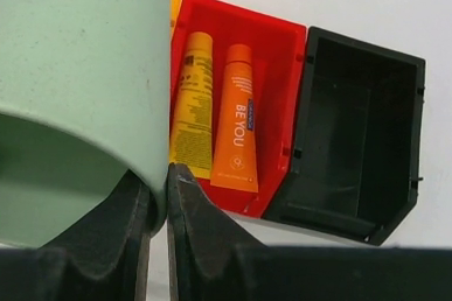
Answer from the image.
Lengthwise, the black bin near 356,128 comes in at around 7.2 inches.
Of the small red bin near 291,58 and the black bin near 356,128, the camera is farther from the black bin.
